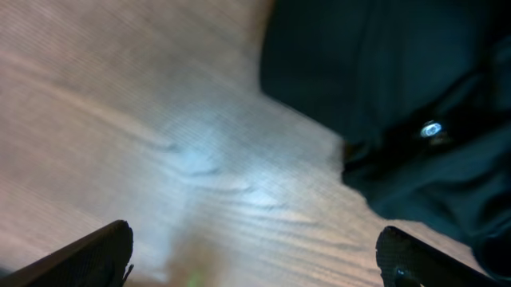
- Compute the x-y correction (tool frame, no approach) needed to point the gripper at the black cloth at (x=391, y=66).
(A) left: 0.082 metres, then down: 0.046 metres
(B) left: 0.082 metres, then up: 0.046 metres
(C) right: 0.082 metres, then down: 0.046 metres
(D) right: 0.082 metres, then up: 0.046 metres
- D
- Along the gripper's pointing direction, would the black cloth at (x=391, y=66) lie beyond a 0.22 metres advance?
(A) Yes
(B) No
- B
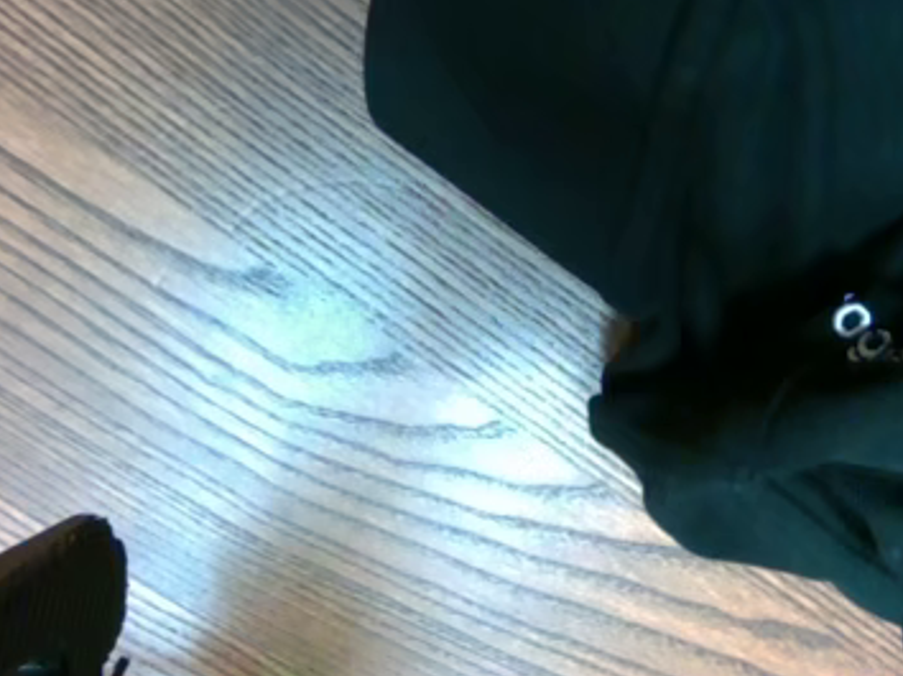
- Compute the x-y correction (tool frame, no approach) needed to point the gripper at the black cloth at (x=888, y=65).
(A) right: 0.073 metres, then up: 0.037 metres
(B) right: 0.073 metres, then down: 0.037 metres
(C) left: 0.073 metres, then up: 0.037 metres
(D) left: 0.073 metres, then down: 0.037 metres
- A
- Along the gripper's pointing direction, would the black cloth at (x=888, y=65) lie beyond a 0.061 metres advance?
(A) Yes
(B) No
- A
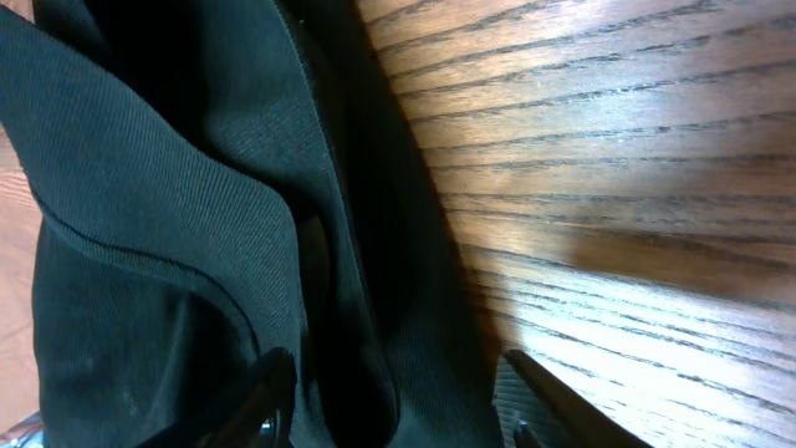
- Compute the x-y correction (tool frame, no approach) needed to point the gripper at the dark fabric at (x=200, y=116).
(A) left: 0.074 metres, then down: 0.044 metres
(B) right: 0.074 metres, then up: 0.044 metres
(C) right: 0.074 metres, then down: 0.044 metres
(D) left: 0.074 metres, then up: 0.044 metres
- D
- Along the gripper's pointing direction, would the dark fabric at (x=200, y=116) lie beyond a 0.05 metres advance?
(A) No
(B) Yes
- B
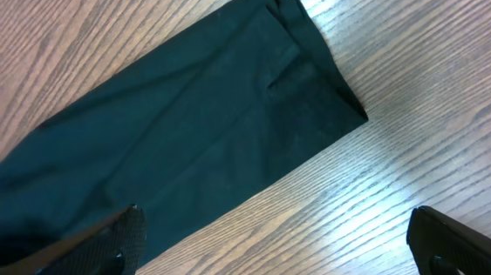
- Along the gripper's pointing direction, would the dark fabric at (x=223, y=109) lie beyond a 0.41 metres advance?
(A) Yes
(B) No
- B
